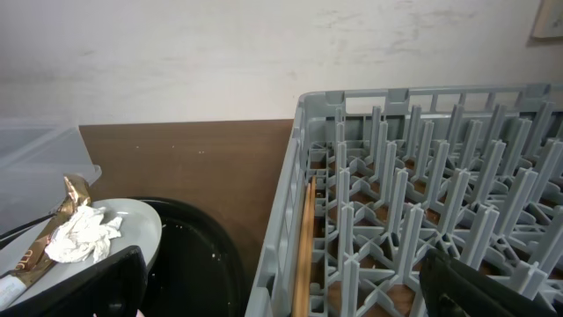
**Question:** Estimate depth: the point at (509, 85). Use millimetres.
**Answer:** 399 millimetres

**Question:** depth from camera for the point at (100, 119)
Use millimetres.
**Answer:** 709 millimetres

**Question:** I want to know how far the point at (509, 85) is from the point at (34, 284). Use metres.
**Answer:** 0.63 metres

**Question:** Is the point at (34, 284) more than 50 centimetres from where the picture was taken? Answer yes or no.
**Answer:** no

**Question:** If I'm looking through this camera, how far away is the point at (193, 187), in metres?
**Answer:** 0.45 metres

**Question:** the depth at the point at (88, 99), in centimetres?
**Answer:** 69 centimetres

